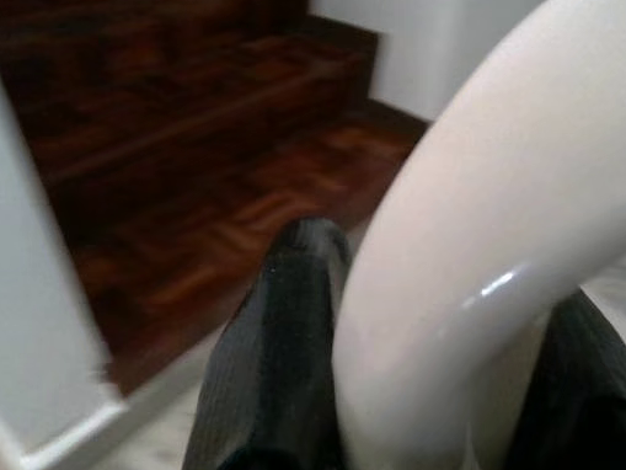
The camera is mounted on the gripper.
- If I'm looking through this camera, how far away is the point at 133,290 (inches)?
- 33.3 inches
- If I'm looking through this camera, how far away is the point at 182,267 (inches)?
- 34.9 inches
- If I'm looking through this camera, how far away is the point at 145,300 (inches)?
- 32.9 inches
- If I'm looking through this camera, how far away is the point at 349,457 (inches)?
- 2.4 inches
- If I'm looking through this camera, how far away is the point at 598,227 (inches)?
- 2.2 inches
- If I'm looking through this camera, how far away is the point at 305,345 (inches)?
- 2.4 inches
